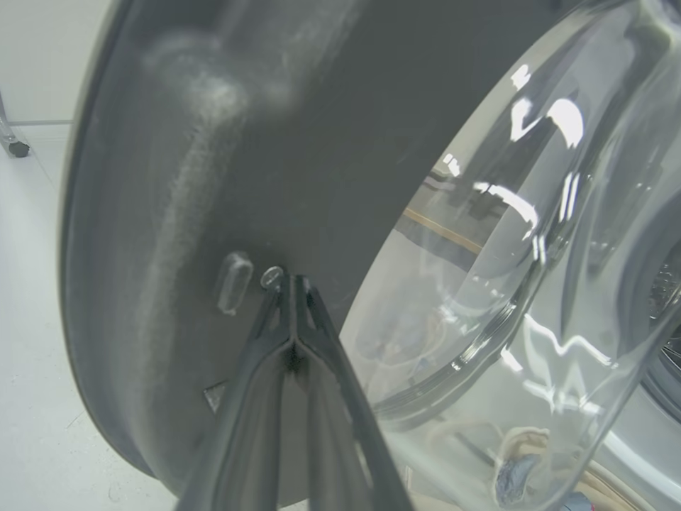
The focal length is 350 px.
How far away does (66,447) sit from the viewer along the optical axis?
44.4cm

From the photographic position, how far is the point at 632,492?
1.394ft

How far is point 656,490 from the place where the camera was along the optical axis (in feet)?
1.362

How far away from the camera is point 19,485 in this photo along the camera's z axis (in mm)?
393

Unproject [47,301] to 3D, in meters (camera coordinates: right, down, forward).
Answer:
(-0.565, 0.090, 0.615)

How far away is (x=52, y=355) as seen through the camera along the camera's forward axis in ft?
1.766

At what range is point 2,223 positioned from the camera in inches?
29.03

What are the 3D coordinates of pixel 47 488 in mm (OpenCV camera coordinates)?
(-373, 301, 402)

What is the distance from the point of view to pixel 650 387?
40.9 cm

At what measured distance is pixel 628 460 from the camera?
43.2cm

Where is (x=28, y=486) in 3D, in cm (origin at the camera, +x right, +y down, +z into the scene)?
(-39.5, 29.6, 39.5)

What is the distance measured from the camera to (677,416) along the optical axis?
0.401 meters
